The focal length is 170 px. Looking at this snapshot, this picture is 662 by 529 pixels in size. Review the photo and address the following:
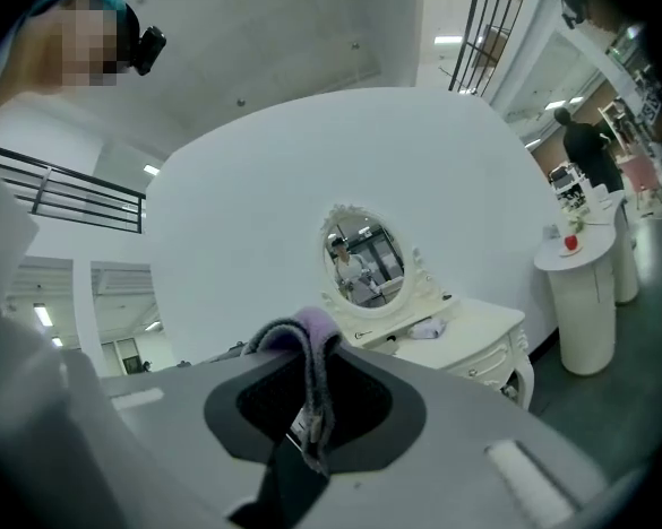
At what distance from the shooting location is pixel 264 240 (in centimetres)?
112.8

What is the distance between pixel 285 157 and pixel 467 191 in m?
1.288

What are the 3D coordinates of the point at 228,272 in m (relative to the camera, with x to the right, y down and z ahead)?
(-0.789, 0.067, 1.187)

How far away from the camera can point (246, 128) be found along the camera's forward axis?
1282mm

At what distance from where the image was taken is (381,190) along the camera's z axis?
3.252ft

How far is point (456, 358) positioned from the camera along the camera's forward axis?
0.485 m

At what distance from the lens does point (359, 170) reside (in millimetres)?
1028

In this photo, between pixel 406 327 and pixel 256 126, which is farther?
pixel 256 126

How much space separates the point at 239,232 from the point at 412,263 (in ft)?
3.949

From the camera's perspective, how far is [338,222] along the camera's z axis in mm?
1052

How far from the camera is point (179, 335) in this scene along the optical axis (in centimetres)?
132.2

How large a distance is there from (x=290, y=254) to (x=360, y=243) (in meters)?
0.452

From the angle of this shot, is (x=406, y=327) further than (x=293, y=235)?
No

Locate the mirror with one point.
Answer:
[363,260]

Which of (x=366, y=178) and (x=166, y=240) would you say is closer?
(x=366, y=178)

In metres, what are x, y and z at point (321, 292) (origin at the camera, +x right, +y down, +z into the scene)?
(-0.054, 0.168, 1.024)

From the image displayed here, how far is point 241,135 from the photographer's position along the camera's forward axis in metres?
1.281

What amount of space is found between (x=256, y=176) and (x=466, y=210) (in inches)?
58.80
